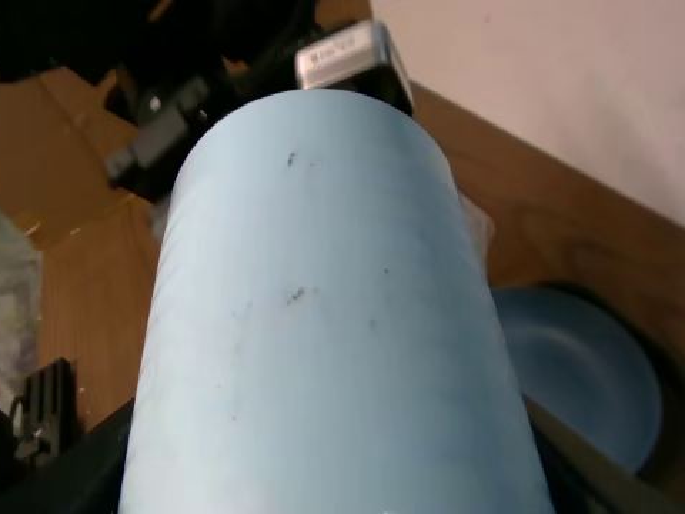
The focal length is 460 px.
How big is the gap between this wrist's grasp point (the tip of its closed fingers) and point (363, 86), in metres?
0.14

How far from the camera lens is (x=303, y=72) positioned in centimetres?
19.9

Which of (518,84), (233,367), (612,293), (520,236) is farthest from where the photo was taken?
(518,84)

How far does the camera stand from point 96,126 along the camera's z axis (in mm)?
833

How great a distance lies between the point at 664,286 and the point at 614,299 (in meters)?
0.05

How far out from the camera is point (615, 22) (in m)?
0.47

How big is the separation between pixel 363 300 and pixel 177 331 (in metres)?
0.03

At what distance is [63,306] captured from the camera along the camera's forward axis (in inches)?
29.71

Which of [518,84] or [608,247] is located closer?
[608,247]

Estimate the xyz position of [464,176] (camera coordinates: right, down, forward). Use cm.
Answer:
(17.7, -11.8, 68.8)

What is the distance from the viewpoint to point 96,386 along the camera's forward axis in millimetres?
612

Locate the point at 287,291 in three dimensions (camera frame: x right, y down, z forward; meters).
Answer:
(-0.008, 0.005, 0.066)

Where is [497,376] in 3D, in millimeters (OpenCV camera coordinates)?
(23, 18, 71)

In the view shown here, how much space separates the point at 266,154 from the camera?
0.268 ft

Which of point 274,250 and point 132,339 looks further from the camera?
point 132,339

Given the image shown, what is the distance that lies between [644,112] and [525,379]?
30.3 centimetres

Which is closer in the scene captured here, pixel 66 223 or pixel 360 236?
pixel 360 236

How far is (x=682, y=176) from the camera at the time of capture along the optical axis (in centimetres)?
49.3

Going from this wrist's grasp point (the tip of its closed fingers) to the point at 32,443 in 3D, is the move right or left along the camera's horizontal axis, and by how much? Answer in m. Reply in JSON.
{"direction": "left", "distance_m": 0.370}

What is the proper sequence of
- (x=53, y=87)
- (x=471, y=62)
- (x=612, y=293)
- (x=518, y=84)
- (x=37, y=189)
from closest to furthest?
(x=612, y=293)
(x=518, y=84)
(x=471, y=62)
(x=53, y=87)
(x=37, y=189)

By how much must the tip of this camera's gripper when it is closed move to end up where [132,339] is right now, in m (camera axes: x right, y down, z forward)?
(-0.300, 0.084, 0.558)

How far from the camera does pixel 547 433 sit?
0.07 metres

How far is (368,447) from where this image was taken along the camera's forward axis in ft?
0.18

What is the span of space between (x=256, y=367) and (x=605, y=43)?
567 millimetres

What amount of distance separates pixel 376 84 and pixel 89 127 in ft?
2.68

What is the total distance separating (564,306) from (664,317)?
9.9 cm

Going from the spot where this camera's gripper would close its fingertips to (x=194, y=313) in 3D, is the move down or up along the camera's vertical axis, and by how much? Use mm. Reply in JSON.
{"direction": "up", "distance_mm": 26}
